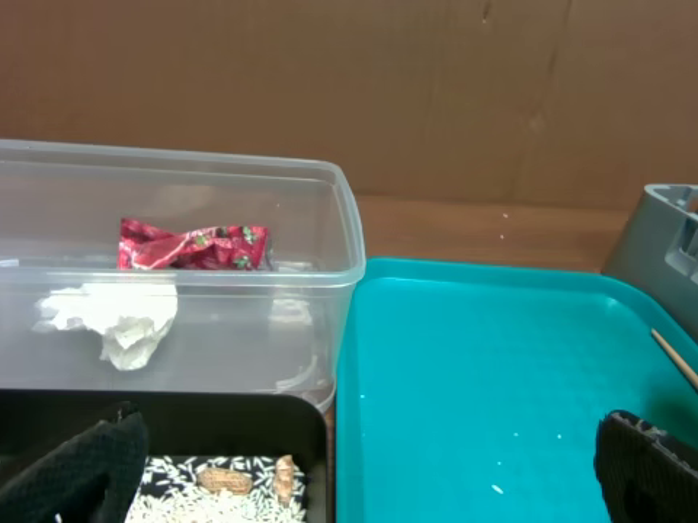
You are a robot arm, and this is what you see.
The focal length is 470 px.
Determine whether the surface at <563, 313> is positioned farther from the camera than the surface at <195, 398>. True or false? True
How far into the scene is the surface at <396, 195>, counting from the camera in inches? 24.6 inches
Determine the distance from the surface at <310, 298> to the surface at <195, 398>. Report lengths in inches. 3.1 inches
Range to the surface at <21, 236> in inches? 16.1 inches
